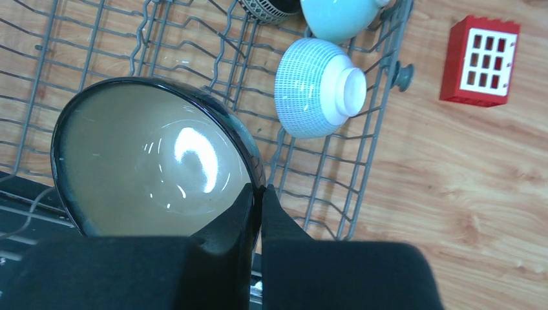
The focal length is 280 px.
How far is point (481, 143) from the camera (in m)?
0.36
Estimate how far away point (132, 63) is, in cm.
36.0
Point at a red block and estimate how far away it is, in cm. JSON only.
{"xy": [482, 45], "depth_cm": 32.7}
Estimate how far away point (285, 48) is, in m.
0.36
